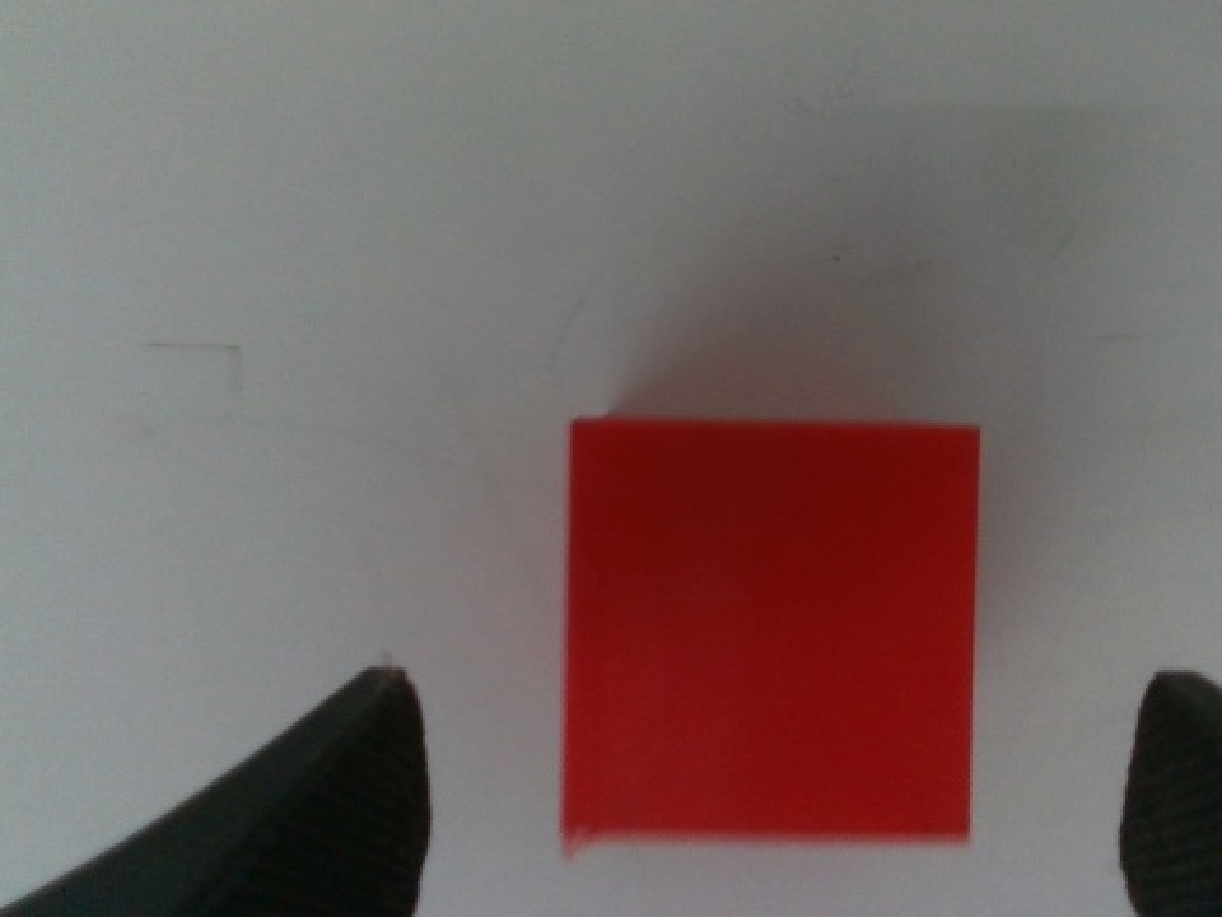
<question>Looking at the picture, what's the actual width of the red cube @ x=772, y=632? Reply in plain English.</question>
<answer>The red cube @ x=772, y=632 measures 5.4 cm across.</answer>
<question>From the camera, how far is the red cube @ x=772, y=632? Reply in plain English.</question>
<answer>From the lens, the red cube @ x=772, y=632 is about 14.4 cm away.</answer>
